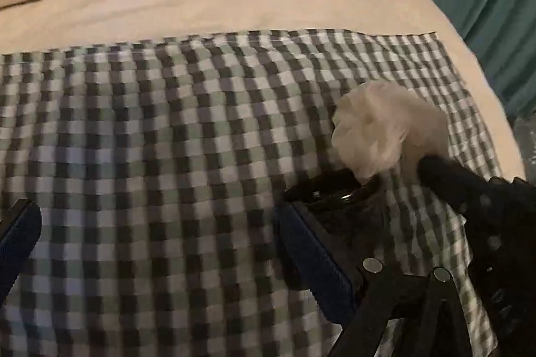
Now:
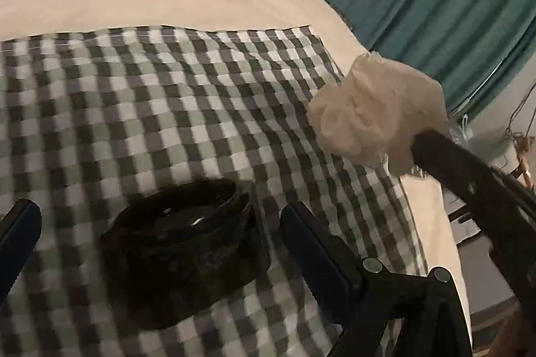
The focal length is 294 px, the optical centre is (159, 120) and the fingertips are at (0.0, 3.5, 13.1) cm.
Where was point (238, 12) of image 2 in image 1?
[383, 17]
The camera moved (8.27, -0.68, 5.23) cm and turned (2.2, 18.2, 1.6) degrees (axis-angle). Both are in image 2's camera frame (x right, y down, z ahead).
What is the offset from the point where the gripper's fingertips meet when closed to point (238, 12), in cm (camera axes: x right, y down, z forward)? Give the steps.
Match in image 1: (383, 17)
Lens distortion: too large to triangulate
Depth ≈ 27.0 cm
Right of the camera ≈ 7.8 cm
Down from the camera ≈ -10.8 cm
Offset = (right, down, depth) − fingertips = (7.8, -10.8, 27.0) − (0.0, 3.5, 13.1) = (7.8, -14.3, 13.9) cm
Is that point where the fingertips would close? no
